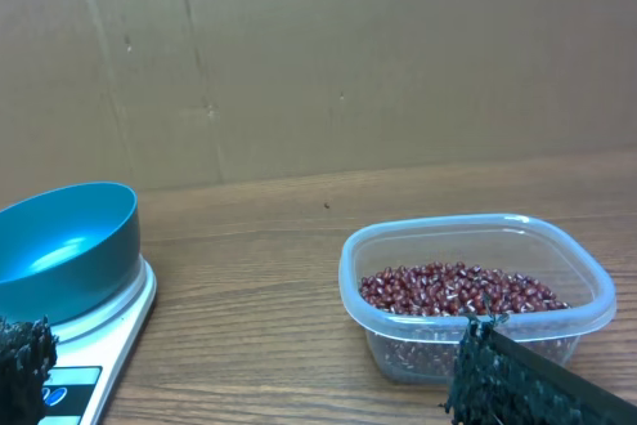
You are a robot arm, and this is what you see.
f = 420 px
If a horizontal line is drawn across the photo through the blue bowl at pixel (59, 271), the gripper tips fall below it.
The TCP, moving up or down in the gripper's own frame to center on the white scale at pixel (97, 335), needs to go 7.2 inches down.
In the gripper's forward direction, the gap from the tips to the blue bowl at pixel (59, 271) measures 7.2 inches.
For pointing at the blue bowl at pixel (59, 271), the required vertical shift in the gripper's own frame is down.
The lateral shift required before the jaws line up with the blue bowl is 5.8 inches to the left.
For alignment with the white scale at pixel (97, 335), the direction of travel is left.
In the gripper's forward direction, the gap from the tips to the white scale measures 7.6 inches.
